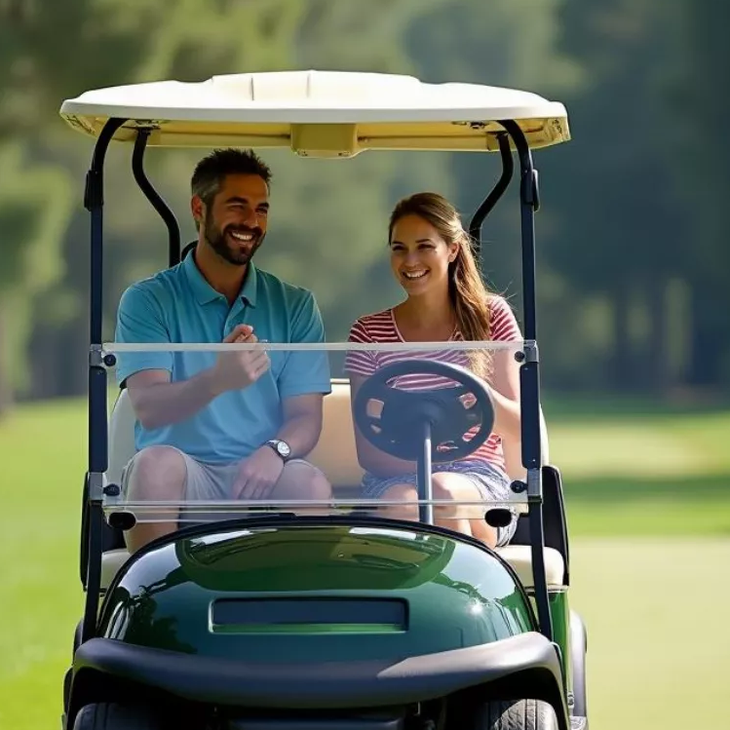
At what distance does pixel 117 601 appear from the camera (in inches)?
517

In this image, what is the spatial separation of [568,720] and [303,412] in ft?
3.69

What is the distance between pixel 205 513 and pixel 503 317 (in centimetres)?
126

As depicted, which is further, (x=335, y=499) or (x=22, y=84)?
(x=22, y=84)

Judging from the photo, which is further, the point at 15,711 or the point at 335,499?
the point at 15,711

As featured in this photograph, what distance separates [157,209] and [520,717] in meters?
4.29

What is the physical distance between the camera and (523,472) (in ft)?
45.3

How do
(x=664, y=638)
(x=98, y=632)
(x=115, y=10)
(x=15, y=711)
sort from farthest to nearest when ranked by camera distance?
(x=115, y=10)
(x=664, y=638)
(x=15, y=711)
(x=98, y=632)

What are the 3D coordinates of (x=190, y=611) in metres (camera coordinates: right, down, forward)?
(-0.42, 0.60, 12.66)

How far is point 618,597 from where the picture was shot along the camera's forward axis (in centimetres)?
3501

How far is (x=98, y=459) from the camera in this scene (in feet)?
44.7

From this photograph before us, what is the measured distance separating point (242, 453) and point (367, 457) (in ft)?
1.15

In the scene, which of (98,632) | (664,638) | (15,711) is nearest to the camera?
(98,632)

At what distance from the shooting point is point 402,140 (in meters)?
16.0

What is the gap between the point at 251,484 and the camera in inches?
544

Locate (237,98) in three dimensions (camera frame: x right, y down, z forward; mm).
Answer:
(-341, -710, 13924)

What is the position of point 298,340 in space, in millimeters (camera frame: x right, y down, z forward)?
(-185, -68, 14562)

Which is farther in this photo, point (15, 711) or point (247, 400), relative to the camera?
point (15, 711)

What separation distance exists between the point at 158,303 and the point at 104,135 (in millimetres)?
486

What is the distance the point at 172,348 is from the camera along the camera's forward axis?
14003 millimetres

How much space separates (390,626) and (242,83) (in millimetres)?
2054

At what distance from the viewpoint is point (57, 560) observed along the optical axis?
43117 millimetres

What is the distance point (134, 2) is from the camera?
64877 millimetres
